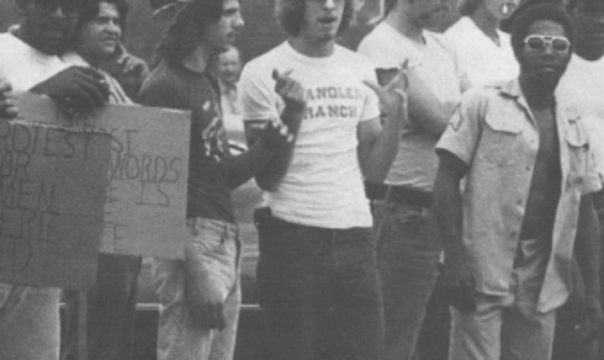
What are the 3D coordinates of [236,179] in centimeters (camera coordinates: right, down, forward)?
(-25, 0, 833)

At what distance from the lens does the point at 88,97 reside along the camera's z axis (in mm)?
7775

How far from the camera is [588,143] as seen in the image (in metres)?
9.44

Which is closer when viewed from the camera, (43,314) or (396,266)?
(43,314)

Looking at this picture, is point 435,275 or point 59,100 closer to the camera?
point 59,100

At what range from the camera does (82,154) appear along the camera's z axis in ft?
25.0

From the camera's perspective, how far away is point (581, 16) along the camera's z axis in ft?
34.9

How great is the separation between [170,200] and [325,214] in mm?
735

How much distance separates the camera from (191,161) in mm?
8283

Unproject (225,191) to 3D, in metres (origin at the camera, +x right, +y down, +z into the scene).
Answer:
(-0.29, 0.04, 8.37)

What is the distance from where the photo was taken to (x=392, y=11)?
32.0ft

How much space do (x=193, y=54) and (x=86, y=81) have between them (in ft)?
2.38

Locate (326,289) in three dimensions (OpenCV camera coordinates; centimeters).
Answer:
(10, 43, 844)

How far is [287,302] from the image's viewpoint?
8.40 metres

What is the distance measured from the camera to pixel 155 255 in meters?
7.94

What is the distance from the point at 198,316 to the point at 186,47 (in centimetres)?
104

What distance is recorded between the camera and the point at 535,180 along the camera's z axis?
933 cm

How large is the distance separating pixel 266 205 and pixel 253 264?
8.91 ft

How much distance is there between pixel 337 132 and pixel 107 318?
180 cm

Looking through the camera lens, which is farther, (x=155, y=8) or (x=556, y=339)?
(x=556, y=339)

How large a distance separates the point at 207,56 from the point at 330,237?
86 centimetres
